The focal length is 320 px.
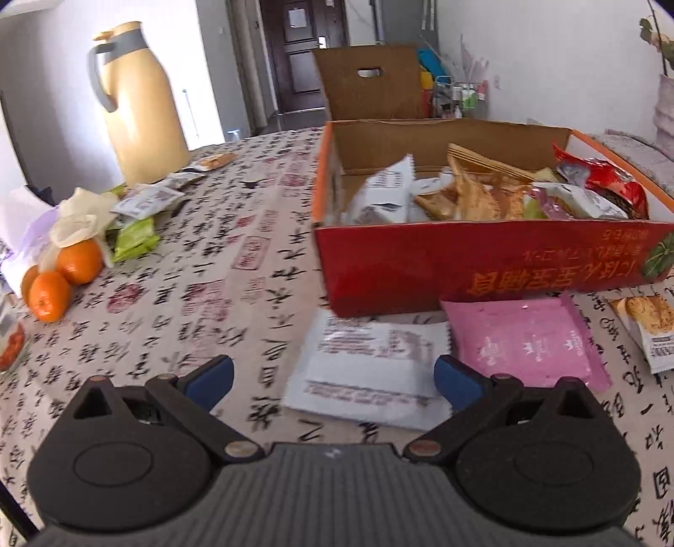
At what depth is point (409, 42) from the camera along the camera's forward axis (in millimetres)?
2172

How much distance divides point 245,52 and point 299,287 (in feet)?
12.93

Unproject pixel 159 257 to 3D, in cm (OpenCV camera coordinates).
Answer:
(-17.6, -2.3, 28.2)

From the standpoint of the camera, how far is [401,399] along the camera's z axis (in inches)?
5.66

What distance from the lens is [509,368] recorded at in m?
0.14

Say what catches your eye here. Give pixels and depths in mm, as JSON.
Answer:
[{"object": "white packet", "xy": [371, 370], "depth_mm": 154}, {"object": "red box", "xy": [464, 261], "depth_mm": 162}]

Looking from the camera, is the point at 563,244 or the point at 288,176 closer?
the point at 563,244

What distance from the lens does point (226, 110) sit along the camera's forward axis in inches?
95.18

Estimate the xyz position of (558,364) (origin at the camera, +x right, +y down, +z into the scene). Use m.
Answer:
(0.117, 0.044, 0.131)

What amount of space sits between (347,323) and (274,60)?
15.492 feet

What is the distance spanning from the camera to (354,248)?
0.16 meters

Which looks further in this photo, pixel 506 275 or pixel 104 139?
pixel 104 139

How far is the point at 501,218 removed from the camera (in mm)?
169

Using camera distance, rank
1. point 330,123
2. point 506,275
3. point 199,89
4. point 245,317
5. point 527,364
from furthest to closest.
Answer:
point 199,89 > point 330,123 > point 245,317 > point 506,275 > point 527,364

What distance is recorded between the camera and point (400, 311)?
193mm

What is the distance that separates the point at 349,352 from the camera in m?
0.16

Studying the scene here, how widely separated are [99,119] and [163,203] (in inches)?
119.31

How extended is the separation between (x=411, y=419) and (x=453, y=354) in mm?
44
